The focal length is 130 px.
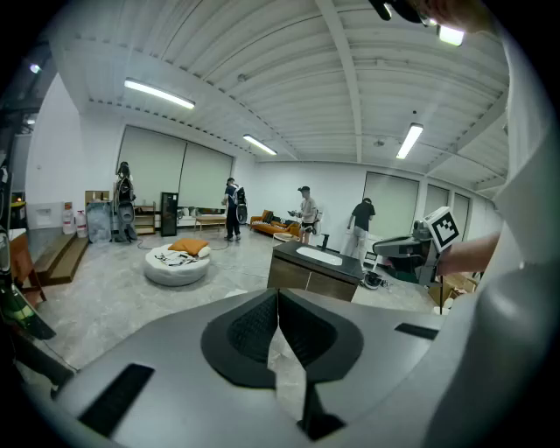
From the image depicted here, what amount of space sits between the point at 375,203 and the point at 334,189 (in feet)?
4.156

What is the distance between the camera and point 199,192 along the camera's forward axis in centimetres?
384.0

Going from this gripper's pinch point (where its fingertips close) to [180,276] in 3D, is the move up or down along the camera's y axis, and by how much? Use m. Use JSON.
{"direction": "down", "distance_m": 0.553}

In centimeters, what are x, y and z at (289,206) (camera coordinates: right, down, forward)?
(38.5, -64.1, 450.8)

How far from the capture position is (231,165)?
4563 mm

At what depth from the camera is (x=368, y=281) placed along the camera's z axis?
2.151 meters

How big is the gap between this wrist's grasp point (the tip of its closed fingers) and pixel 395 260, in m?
0.297

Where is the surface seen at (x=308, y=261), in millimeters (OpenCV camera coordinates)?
(253, 306, 1059)

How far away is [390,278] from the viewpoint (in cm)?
238.9

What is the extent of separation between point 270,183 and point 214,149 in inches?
90.42

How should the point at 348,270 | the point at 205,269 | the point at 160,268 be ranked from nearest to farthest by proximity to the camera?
the point at 348,270, the point at 160,268, the point at 205,269

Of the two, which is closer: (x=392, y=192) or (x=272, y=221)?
(x=392, y=192)

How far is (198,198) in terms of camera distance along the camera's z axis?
384.2 cm

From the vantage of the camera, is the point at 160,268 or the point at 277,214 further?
the point at 277,214

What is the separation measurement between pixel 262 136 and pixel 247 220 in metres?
3.264

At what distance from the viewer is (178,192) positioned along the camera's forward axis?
329.6 cm

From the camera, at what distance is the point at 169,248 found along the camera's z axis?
167.6 centimetres

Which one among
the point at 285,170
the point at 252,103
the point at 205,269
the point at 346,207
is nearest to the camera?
the point at 205,269

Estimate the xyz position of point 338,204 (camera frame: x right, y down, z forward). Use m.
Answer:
(1.799, -0.607, 3.718)

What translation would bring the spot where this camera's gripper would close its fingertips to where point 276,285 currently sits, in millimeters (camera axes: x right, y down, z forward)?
(-19, 552, 1122)

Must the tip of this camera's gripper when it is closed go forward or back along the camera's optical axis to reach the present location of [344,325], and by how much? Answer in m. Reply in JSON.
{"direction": "back", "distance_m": 0.056}

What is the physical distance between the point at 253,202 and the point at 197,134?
123.03 inches

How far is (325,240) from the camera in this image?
1383 mm

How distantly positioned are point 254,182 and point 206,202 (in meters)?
2.049

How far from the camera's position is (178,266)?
52.41 inches

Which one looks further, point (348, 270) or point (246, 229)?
point (246, 229)

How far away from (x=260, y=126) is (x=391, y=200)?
387.4cm
